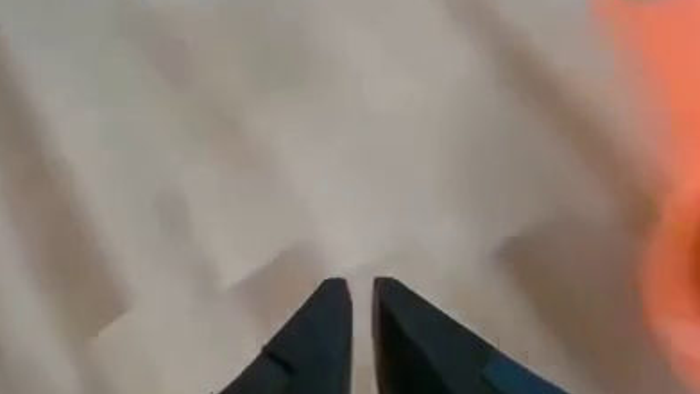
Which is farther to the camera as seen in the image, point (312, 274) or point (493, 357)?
point (312, 274)

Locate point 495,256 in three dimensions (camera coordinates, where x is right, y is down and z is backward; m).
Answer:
(0.051, 0.021, -0.211)

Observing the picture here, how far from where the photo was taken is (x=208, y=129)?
0.247 m

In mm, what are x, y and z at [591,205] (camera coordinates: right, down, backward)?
(82, 3, -205)

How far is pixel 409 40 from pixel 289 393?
18.8cm

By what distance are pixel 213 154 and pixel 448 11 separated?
0.111m

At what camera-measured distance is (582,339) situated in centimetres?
20.0

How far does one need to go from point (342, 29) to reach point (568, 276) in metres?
0.127

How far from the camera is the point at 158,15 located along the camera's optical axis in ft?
0.858

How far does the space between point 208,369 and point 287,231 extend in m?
0.065

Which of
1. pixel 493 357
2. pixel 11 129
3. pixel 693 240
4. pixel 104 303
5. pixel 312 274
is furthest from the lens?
pixel 11 129

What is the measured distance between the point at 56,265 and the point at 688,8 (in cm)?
27.2

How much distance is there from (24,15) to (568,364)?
0.959 ft

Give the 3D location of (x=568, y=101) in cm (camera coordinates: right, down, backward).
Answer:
(7.6, -3.4, -21.1)

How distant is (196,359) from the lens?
23.4 cm

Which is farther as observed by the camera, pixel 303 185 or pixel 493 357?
pixel 303 185

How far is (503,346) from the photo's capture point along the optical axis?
0.206m

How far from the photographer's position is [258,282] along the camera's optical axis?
0.761ft

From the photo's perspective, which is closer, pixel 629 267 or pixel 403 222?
pixel 629 267

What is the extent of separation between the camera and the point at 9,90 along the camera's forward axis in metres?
0.279

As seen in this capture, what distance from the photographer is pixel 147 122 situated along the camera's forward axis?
10.05 inches

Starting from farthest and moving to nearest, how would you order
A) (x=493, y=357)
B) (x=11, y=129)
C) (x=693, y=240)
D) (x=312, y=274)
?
(x=11, y=129)
(x=312, y=274)
(x=693, y=240)
(x=493, y=357)

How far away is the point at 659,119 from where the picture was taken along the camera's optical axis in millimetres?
203
